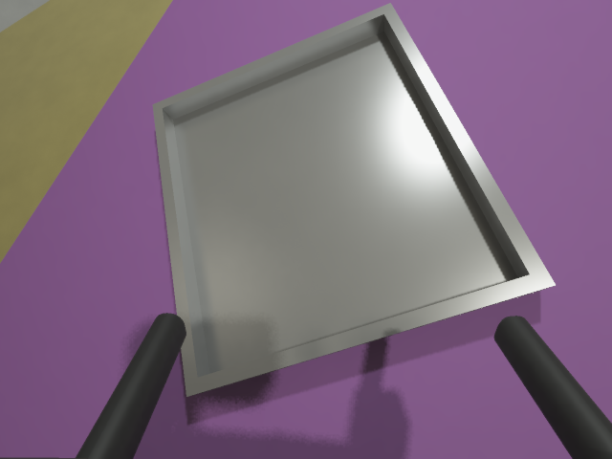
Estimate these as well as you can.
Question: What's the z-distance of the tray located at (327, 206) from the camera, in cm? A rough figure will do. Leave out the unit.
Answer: 20

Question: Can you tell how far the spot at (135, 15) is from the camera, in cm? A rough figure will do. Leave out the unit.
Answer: 31

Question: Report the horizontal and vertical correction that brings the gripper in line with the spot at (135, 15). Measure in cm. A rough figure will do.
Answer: 17 left / 10 up

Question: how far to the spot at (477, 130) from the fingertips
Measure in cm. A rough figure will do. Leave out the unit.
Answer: 16

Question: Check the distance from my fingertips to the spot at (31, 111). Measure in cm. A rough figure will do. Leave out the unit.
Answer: 36

